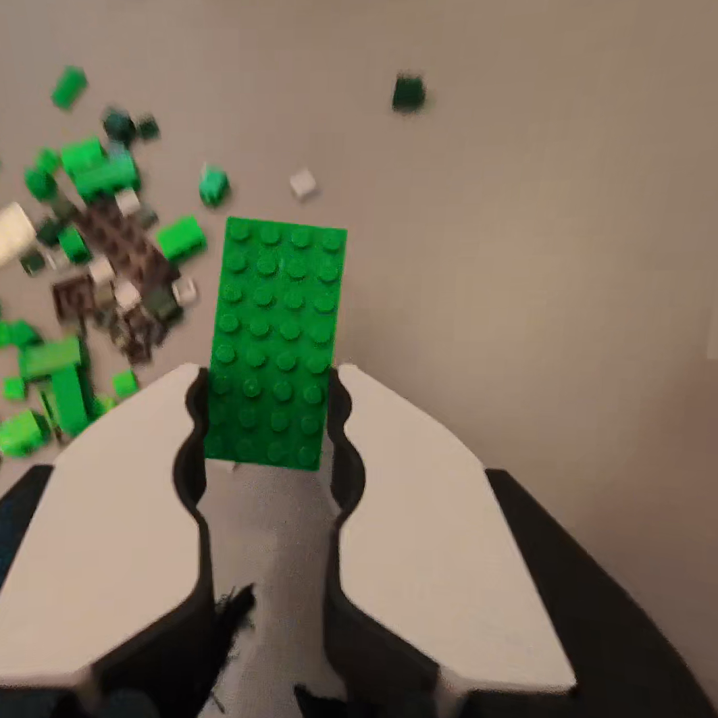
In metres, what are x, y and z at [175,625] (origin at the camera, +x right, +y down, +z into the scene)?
(-0.023, 0.034, 0.062)

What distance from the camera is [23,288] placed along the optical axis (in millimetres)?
198

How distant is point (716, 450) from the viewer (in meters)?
0.187

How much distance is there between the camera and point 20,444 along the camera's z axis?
0.171m

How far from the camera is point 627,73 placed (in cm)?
22.8

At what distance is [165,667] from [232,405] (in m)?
0.080

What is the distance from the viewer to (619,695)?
0.064m

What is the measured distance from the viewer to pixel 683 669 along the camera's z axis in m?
0.068

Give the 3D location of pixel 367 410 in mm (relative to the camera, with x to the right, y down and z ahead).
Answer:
(0, 11, 110)

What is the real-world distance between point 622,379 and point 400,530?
0.447 feet

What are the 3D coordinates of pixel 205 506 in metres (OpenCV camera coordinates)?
(-0.054, 0.052, 0.176)

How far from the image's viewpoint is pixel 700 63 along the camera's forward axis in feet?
0.753

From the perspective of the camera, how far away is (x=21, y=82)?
0.226m

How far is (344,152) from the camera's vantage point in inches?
8.58
